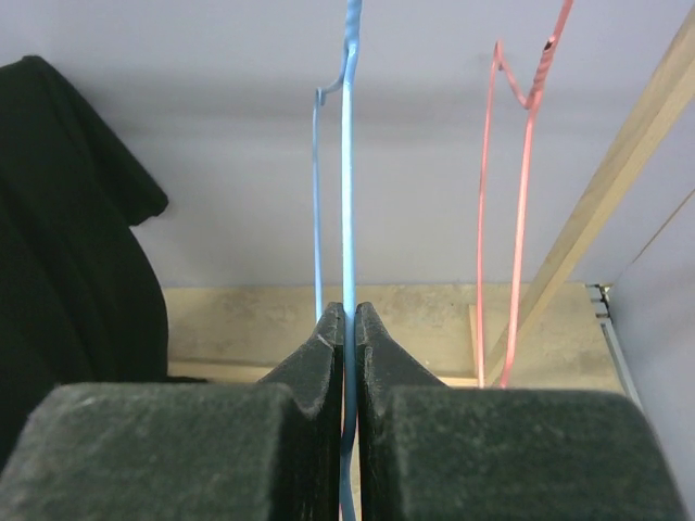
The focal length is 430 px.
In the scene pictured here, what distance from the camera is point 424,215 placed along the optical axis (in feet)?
2.01

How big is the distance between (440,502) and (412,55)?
46.3 centimetres

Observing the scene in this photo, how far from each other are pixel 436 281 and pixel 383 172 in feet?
0.86

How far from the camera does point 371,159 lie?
0.54m

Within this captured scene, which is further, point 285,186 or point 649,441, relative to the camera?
point 285,186

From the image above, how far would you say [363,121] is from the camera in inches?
19.37

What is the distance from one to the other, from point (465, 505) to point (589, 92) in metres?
0.53

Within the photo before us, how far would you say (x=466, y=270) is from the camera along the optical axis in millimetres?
717

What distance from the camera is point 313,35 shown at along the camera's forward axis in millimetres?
415

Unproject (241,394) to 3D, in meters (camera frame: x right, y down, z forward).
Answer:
(-0.009, 0.010, 0.035)

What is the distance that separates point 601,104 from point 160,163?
53.1cm

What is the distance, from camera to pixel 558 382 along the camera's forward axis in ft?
2.10

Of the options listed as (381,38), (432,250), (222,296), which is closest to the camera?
(381,38)

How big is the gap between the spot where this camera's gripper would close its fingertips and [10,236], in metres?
0.36

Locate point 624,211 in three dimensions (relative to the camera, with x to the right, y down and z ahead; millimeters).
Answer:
(384, -78, 600)

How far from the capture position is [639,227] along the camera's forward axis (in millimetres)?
627

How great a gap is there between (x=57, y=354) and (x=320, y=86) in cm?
37.7

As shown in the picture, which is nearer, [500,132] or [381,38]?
[381,38]

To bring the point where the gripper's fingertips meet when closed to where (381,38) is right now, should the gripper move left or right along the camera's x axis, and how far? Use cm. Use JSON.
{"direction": "right", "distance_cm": 2.8}

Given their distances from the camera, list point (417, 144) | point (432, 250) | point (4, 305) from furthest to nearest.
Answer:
point (432, 250) → point (417, 144) → point (4, 305)

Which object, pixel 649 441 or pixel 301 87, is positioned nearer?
pixel 649 441

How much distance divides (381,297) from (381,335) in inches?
24.72

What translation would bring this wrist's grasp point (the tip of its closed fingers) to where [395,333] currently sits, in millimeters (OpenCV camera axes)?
(68, 94, 546)

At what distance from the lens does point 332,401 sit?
0.07 meters

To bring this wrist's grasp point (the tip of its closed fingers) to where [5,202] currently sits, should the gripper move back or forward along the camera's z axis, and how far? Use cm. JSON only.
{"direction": "forward", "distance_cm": 19.9}

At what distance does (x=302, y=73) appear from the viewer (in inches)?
17.58

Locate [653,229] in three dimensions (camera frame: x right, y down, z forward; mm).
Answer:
(444, -55, 627)
